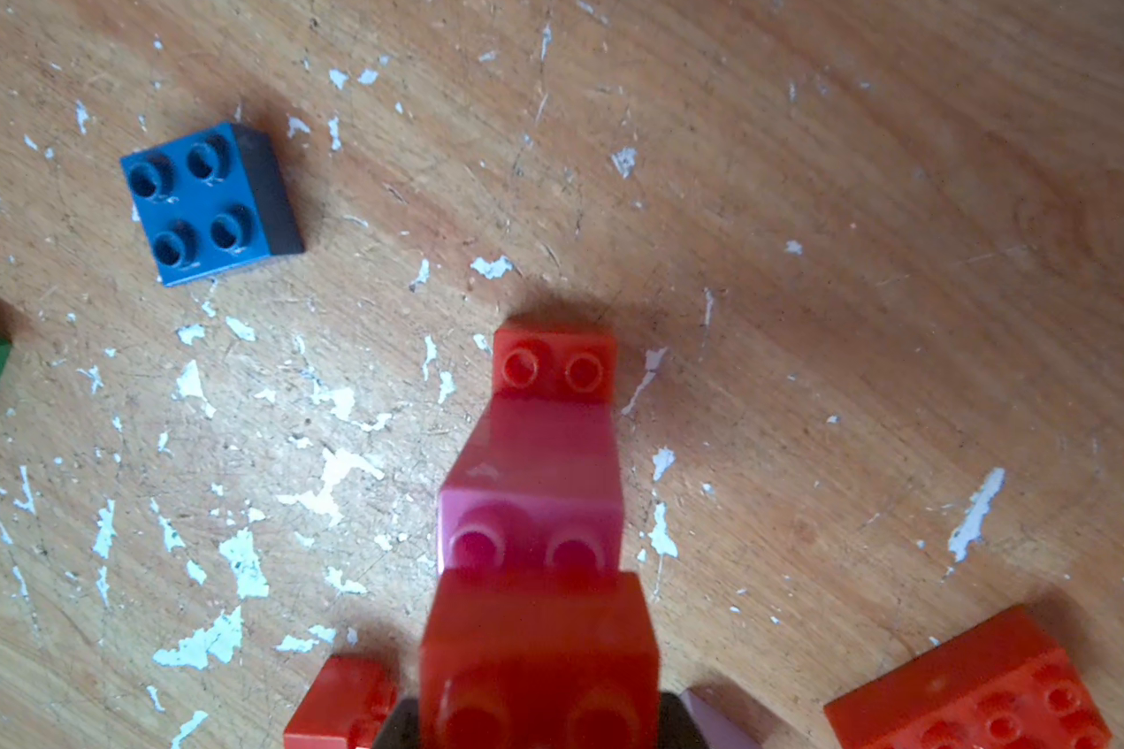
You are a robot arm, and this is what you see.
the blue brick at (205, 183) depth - 15.0 centimetres
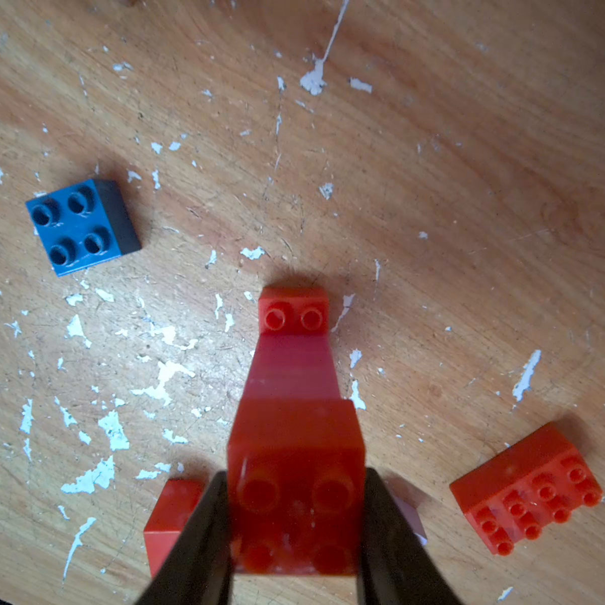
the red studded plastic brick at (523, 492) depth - 17.4 centimetres
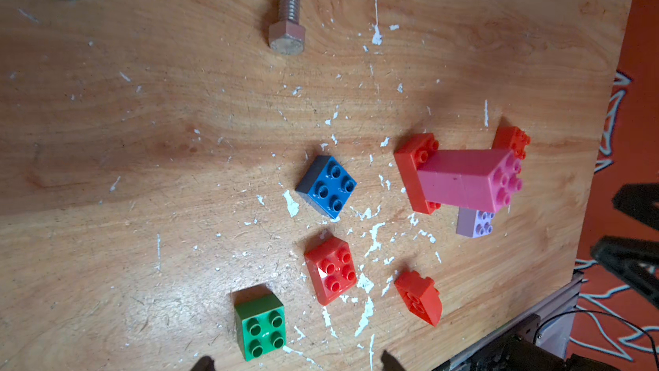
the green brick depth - 18.2 centimetres
